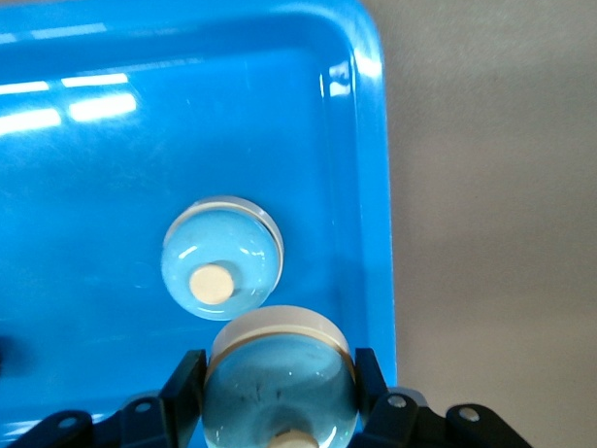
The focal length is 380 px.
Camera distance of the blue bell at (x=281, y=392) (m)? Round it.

Approx. 0.12 m

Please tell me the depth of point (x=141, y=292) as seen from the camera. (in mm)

Approx. 220 mm

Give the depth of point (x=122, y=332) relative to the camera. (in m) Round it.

Approx. 0.23 m

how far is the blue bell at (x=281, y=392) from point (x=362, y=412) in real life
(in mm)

Approx. 30 mm

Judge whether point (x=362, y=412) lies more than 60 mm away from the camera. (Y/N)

Y

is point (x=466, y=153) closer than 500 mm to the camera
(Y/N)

Y

